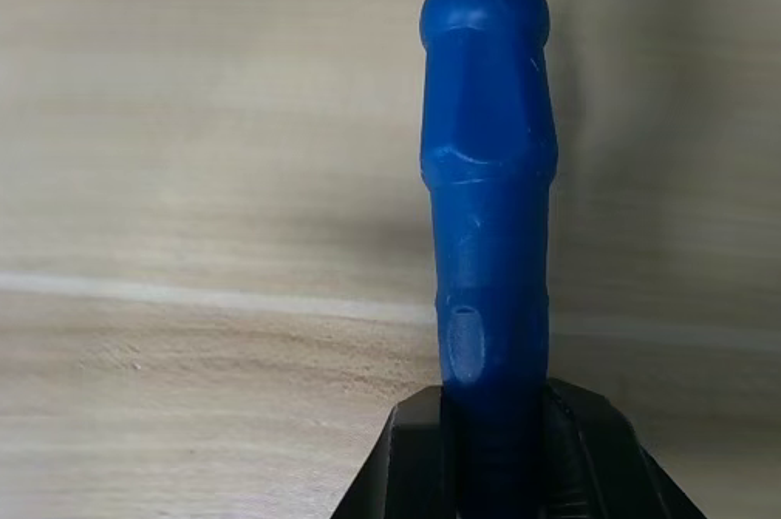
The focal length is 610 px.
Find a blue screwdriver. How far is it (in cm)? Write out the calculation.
Position in the image: (489, 254)
Opposite edges: (436, 263), (546, 263)
Size in pixels = 546 - 436 = 110 px
Actual size ≈ 1.6 cm
Depth = focal length × actual size / size in pixels = 610 × 1.6 / 110 = 8.9 cm
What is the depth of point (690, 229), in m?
0.123
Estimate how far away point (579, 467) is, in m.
0.072
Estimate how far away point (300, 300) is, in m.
0.126
